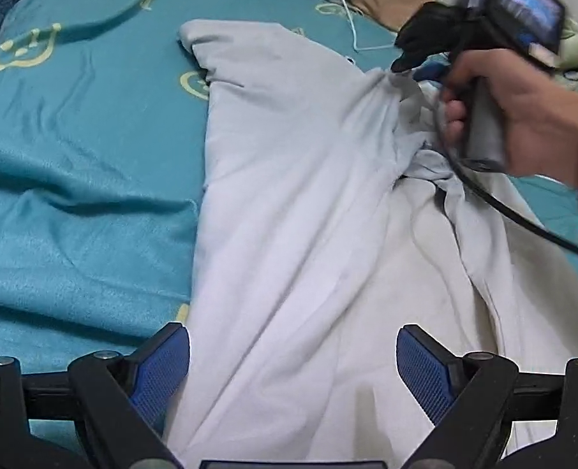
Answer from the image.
Distance from camera: which is greater, the bed at pixel 35,171 or the garment at pixel 309,183?
The garment.
What distance separates the point at 21,18 from the camera? Round it.
0.45 meters.
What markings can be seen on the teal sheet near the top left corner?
curved yellowish markings
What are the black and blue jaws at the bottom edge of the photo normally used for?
gripping and picking things up
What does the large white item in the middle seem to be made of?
soft fabric
Give me the depth of the point at 399,17. Round it.
0.85 meters.
How much distance lies between the bed at pixel 35,171 and the garment at pixel 309,183, point to point? Round it.
0.16 meters.
